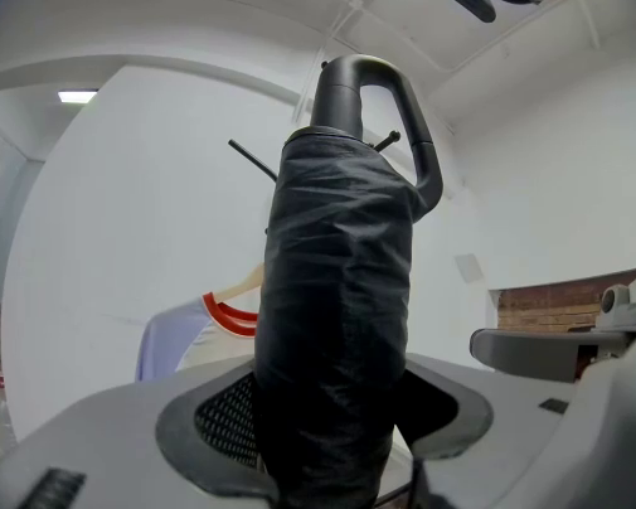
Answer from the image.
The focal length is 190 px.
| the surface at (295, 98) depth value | 86.1 cm |
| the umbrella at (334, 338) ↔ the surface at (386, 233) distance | 4.7 cm |
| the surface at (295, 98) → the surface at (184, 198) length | 77.8 cm |
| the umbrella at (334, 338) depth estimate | 6.8 cm |
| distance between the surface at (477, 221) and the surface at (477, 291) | 54.0 cm |
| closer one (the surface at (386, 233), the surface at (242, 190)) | The surface at (386, 233) |
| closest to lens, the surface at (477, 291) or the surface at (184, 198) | The surface at (184, 198) |
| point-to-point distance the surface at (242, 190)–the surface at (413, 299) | 96.2 cm |
